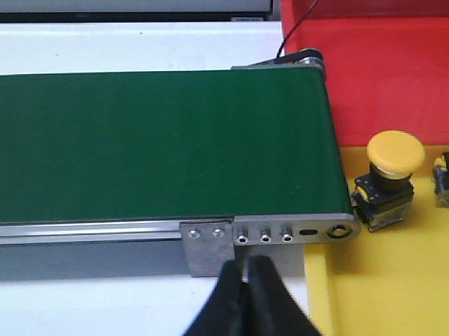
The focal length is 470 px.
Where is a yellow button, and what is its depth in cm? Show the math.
Position in the image: (395, 152)
Endpoints: (368, 143), (423, 161)
Size in the image = √((423 − 368)² + (161 − 143)²) = 58 px
Physical size ≈ 3.7 cm
Distance from the camera = focal length × physical size ÷ size in the image = 470 × 3.7 ÷ 58 = 30.0 cm
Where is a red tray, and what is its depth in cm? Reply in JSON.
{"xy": [422, 55], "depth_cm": 51.0}
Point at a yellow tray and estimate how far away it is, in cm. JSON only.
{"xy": [435, 301], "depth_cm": 32.5}
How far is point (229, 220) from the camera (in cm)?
29.2
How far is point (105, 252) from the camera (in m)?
0.357
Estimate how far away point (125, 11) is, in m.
0.565
